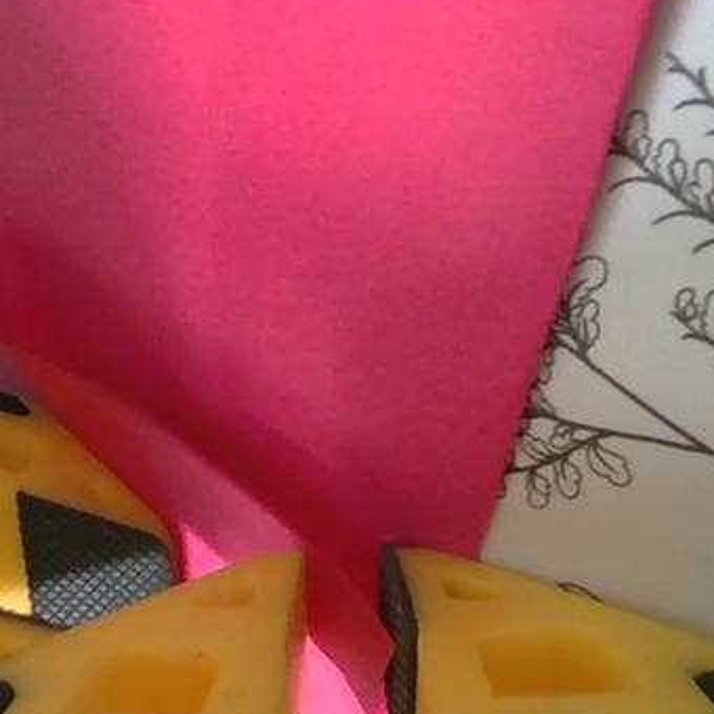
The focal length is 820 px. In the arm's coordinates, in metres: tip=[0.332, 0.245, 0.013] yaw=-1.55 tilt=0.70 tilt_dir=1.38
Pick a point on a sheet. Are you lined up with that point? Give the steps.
Sheet: pixel (316, 129)
Spot straight below the gripper: (352, 586)
Error right in the picture ≈ -0.005 m
Error up in the picture ≈ 0.051 m
Picture right, in the arm's axes = (cos(yaw), sin(yaw)) = (cos(-1.55), sin(-1.55)) = (0.021, -1.000)
Picture up, in the arm's axes = (-sin(yaw), cos(yaw)) = (1.000, 0.021)
Move = error right · picture right + error up · picture up = -0.005 · (0.021, -1.000) + 0.051 · (1.000, 0.021) = (0.051, 0.006) m
Goal = tip + move = (0.332, 0.245) + (0.051, 0.006) = (0.383, 0.251) m
Distance to move = √(0.051² + 0.006²) = 0.051 m
Lined up (within 0.02 m)? 0.051 ≥ 0.02, so no
